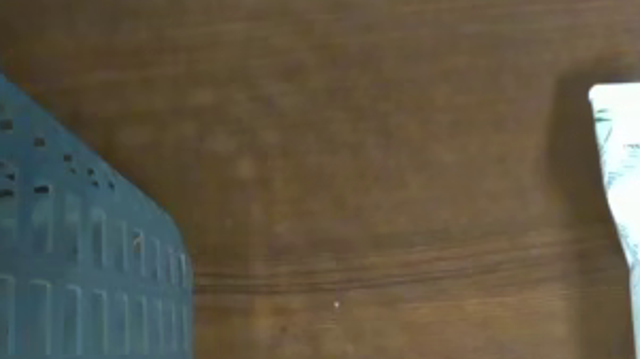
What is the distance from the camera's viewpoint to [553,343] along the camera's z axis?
0.405 metres

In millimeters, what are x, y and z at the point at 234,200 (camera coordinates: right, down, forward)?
(-55, 14, 468)

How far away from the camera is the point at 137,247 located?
0.364 metres

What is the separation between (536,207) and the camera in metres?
0.425

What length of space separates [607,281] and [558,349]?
5.2 cm

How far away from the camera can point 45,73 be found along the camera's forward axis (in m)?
0.520

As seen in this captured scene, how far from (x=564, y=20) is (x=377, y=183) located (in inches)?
6.60

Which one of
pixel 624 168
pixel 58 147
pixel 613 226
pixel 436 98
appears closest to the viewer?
pixel 58 147

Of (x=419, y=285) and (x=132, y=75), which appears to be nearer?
(x=419, y=285)

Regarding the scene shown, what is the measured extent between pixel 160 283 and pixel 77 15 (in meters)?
0.236

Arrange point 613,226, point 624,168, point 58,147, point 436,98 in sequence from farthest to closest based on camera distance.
point 436,98
point 613,226
point 624,168
point 58,147

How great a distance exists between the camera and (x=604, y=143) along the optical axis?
399mm

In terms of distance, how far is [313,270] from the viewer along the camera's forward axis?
446mm

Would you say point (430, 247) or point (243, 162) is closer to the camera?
point (430, 247)

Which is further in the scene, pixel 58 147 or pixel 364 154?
pixel 364 154

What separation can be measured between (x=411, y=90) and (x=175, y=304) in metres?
0.202

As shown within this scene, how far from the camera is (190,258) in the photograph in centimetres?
46.5

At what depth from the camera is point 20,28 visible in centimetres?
53.3

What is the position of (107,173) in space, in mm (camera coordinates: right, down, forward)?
(-98, -3, 336)

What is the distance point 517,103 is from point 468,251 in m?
0.104

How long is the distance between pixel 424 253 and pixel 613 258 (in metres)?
0.118

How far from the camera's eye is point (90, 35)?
1.706ft

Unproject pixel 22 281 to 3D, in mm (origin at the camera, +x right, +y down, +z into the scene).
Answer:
(-97, 34, 241)
